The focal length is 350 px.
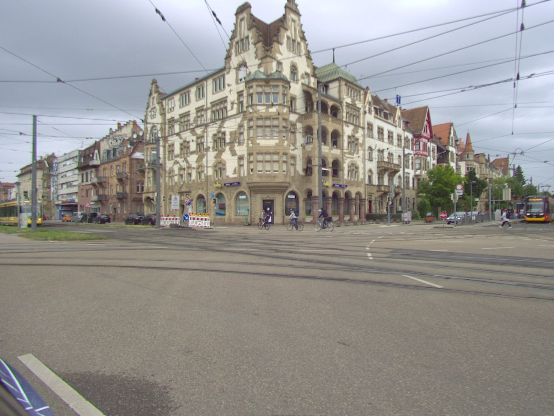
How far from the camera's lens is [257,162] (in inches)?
1439

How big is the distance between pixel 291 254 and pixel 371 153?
4313 centimetres

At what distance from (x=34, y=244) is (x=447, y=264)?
1920 centimetres

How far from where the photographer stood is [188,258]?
1152cm

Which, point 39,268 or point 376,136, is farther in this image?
point 376,136

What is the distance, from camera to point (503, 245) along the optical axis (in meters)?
14.1

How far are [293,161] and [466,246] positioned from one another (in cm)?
2724

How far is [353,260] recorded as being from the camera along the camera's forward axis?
1059 cm

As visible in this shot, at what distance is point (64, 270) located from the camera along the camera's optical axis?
9.08 metres

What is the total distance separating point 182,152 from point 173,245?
112 feet

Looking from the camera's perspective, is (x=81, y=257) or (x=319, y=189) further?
(x=319, y=189)

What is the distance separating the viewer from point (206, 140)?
44.4 metres

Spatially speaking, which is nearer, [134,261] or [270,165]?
[134,261]

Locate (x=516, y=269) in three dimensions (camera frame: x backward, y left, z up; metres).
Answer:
(-8.40, -5.94, -1.49)

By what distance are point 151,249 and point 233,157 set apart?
26625 millimetres

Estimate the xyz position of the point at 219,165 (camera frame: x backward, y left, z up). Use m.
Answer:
(-42.97, 7.13, 5.10)

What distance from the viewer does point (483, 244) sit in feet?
47.7

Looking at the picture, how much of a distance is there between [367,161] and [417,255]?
4117 cm

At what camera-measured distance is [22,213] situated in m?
40.1

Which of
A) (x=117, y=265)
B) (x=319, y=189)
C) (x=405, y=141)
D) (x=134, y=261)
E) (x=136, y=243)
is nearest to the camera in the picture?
(x=117, y=265)

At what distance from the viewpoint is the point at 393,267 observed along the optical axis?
896cm

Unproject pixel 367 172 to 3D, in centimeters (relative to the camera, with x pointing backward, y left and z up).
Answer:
(-5092, -1344, 514)

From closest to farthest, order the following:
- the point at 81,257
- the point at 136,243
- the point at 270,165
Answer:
the point at 81,257 < the point at 136,243 < the point at 270,165
